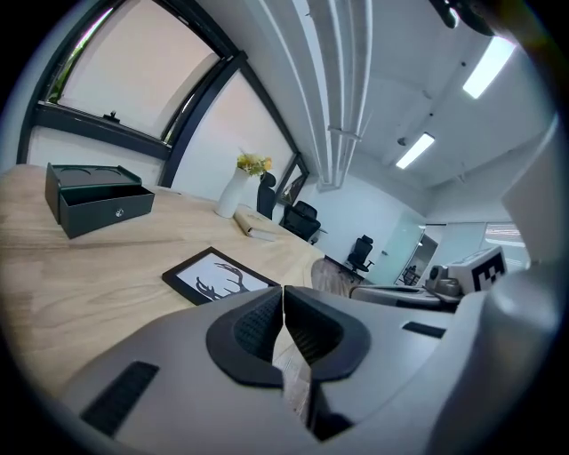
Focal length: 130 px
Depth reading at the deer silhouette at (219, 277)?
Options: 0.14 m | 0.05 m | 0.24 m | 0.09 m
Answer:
0.24 m
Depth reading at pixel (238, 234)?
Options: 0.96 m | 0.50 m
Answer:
0.50 m
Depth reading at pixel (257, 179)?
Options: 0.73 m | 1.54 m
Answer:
1.54 m
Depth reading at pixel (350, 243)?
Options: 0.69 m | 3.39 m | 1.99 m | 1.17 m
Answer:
3.39 m
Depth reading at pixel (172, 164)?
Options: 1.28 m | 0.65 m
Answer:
0.65 m
